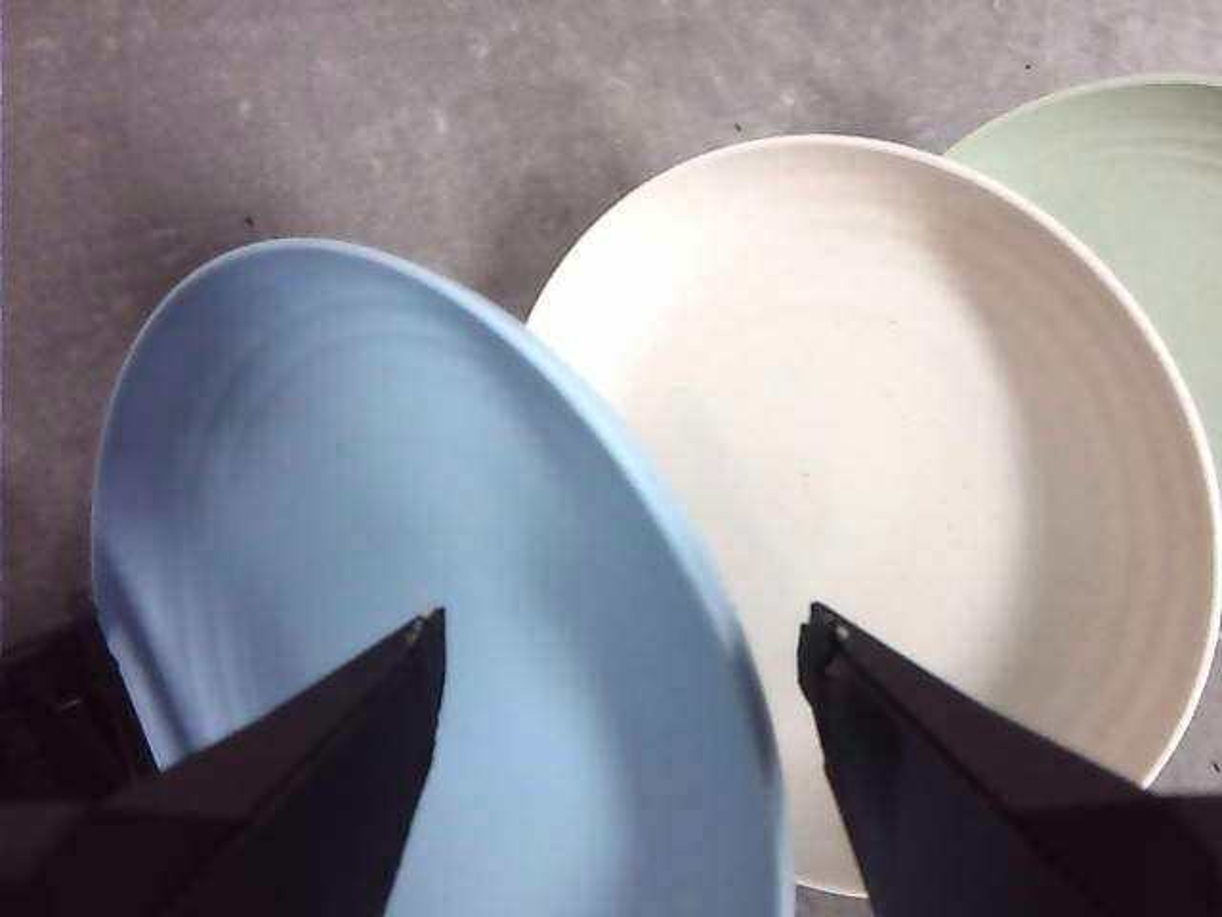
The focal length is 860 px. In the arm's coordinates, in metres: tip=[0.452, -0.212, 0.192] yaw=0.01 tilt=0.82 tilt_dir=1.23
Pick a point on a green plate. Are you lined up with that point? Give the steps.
Green plate: at (1117, 157)
Going straight down, the gripper lands at: (534, 686)
Offset right in the image ≈ 0.207 m
Offset up in the image ≈ 0.193 m
Image right, in the arm's axes = (cos(yaw), sin(yaw)) = (cos(0.01), sin(0.01)) = (1.000, 0.010)
Image up, in the arm's axes = (-sin(yaw), cos(yaw)) = (-0.010, 1.000)
Move = offset right * image right + offset up * image up = 0.207 * (1.000, 0.010) + 0.193 * (-0.010, 1.000) = (0.205, 0.195) m
Target = tip + move = (0.452, -0.212) + (0.205, 0.195) = (0.657, -0.017) m
Distance to move = sqrt(0.205^2 + 0.195^2) = 0.283 m
Lined up (within 0.02 m)? 0.283 >= 0.02, so no
